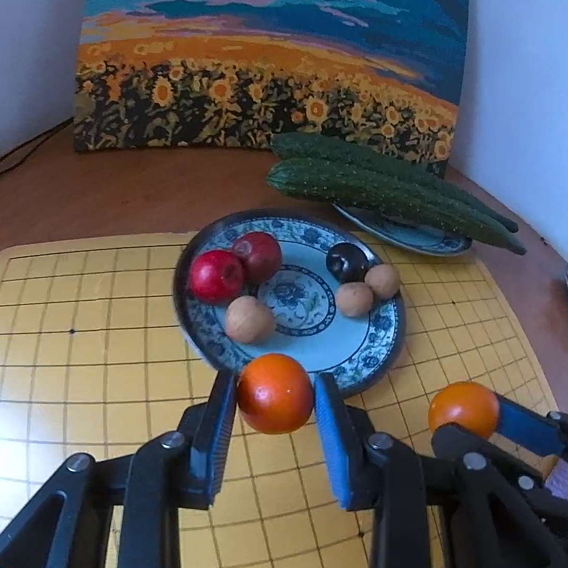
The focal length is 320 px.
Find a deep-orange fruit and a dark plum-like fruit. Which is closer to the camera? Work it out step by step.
Deep-orange fruit: pixel (275, 393), depth: about 11.0 cm
Dark plum-like fruit: pixel (347, 262), depth: about 20.0 cm
Comparison: 11.0 < 20.0
Closer: deep-orange fruit
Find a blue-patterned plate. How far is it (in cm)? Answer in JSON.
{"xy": [368, 354], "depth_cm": 18.2}
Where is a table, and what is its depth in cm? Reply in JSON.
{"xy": [105, 195], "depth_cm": 24.5}
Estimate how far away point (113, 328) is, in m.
0.17
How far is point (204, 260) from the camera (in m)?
0.17
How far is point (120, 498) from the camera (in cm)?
6.3
